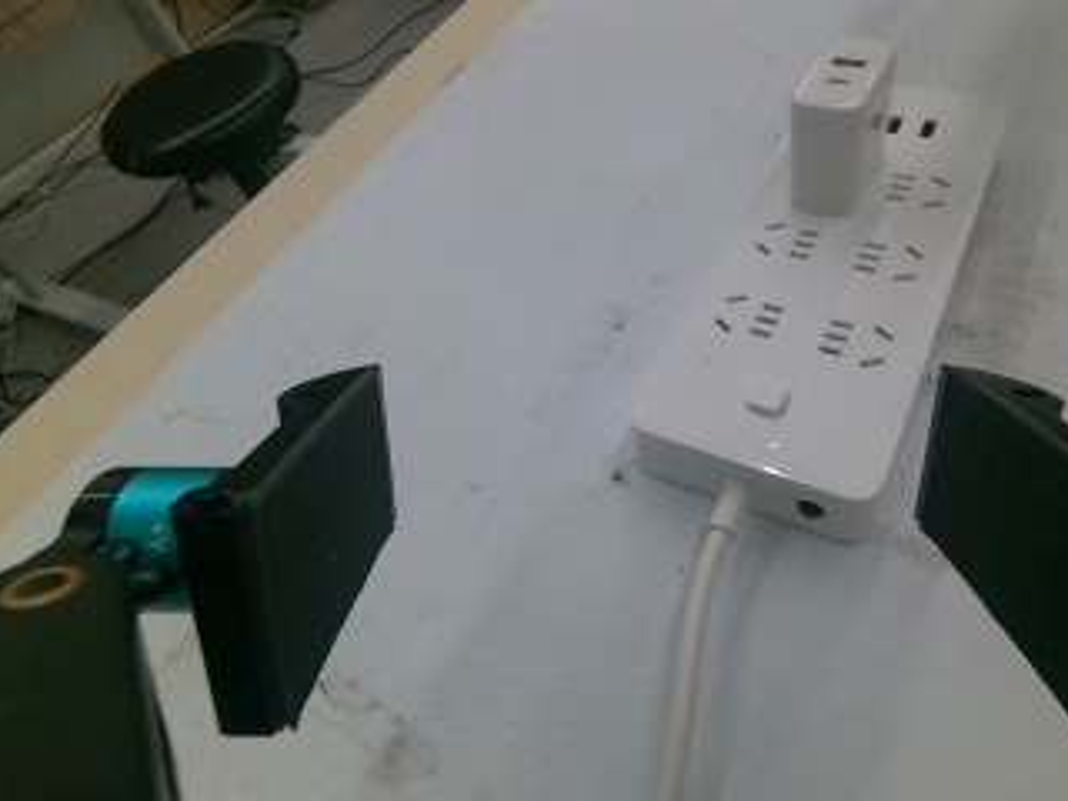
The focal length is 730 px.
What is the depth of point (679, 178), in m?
0.372
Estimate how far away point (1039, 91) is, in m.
0.356
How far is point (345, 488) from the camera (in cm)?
9.1
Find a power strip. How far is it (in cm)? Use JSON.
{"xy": [775, 408], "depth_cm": 23.9}
